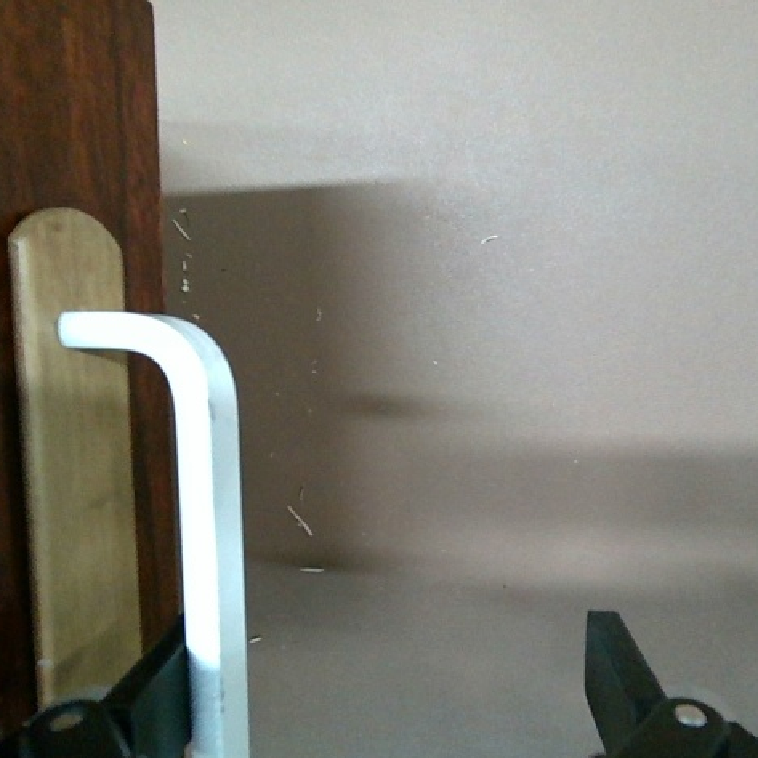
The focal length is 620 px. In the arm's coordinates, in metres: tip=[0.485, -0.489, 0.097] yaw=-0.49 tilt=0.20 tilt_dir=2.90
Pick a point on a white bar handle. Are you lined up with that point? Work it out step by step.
White bar handle: at (210, 531)
Where the gripper would land: (467, 502)
Gap right in the picture ~ -0.027 m
Gap up in the picture ~ 0.040 m, after correcting for the viewing angle (in raw pixels, the point is below the landing spot)
Picture right, in the arm's axes = (cos(yaw), sin(yaw)) = (cos(-0.49), sin(-0.49)) = (0.882, -0.471)
Picture up, in the arm's axes = (-sin(yaw), cos(yaw)) = (0.471, 0.882)
Move = gap right * picture right + gap up * picture up = -0.027 * (0.882, -0.471) + 0.040 * (0.471, 0.882) = (-0.005, 0.048) m
Target = tip + move = (0.485, -0.489) + (-0.005, 0.048) = (0.480, -0.441) m
Length of the move = sqrt((-0.005)**2 + 0.048**2) = 0.048 m
Lined up (within 0.02 m)? 0.048 >= 0.02, so no
